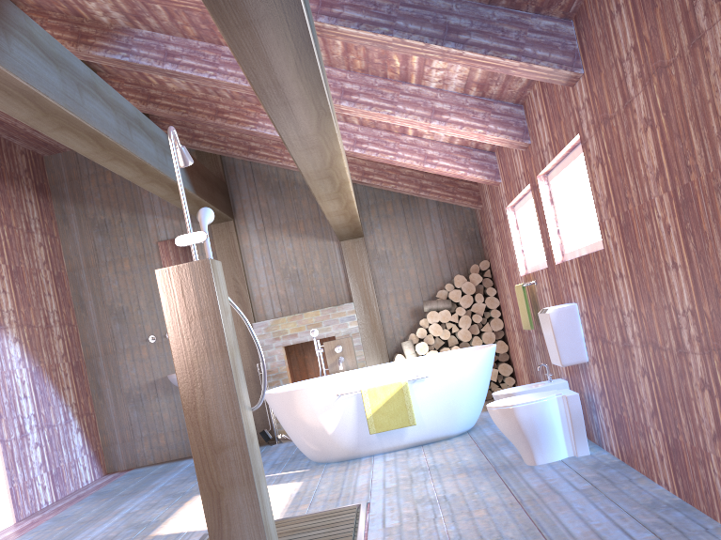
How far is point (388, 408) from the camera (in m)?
6.397
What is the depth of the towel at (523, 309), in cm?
648.2
